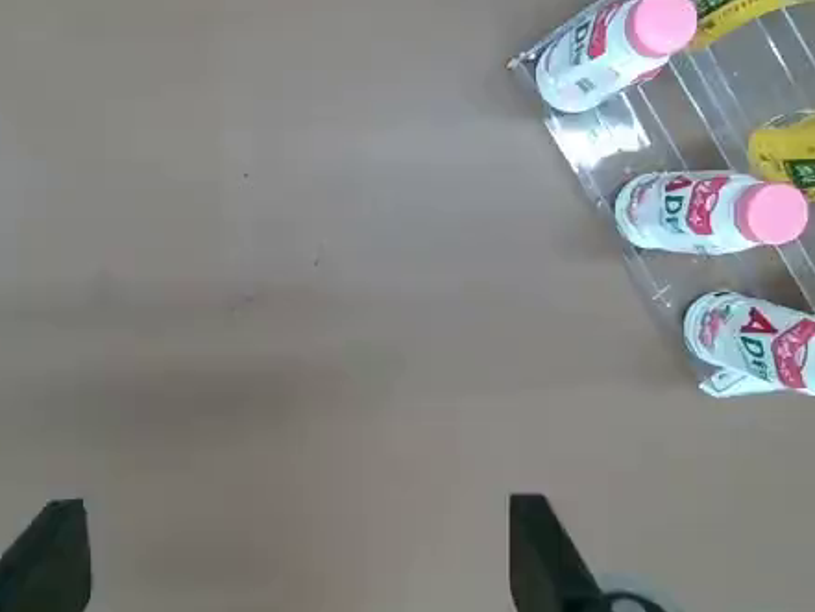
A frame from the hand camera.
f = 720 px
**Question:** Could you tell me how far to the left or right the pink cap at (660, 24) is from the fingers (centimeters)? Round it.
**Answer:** From here, 20 centimeters right.

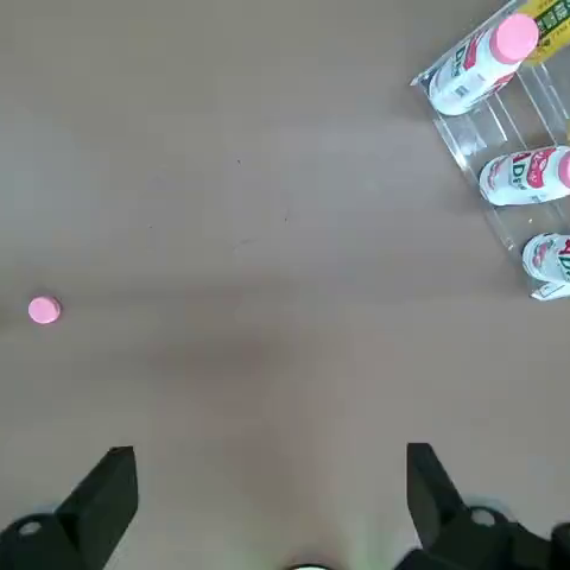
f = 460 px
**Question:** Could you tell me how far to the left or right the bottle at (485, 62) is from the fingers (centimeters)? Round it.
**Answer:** From here, 19 centimeters right.

